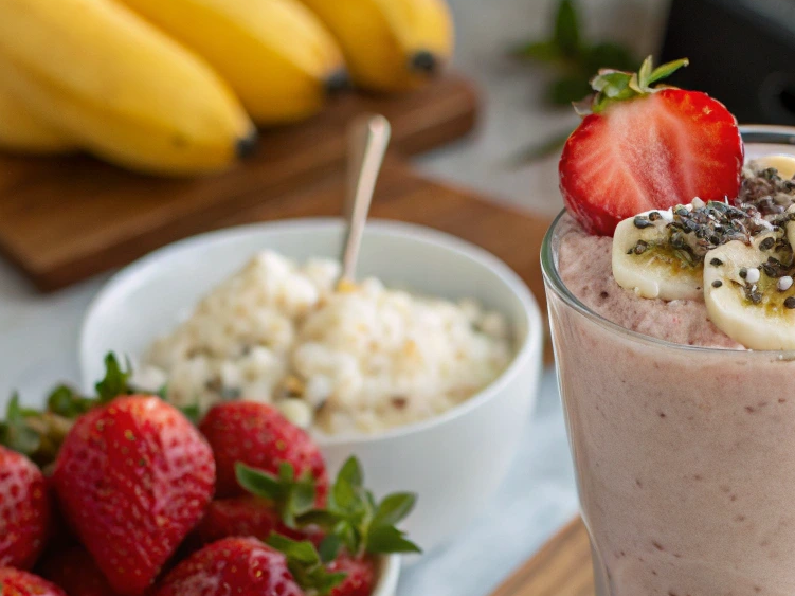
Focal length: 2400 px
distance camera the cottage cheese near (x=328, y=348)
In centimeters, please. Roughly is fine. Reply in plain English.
That's 64 cm.

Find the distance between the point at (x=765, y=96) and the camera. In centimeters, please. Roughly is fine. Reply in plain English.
Depth: 78 cm.

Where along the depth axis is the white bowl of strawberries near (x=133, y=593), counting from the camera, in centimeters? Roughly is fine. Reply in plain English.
About 55 cm.

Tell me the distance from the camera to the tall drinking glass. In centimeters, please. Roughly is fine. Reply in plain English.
Depth: 49 cm.

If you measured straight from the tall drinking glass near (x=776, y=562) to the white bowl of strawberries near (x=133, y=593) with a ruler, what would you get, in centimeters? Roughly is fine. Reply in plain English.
Somewhere around 16 cm.

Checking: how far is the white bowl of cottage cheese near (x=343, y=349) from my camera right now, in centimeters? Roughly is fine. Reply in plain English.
64 cm.

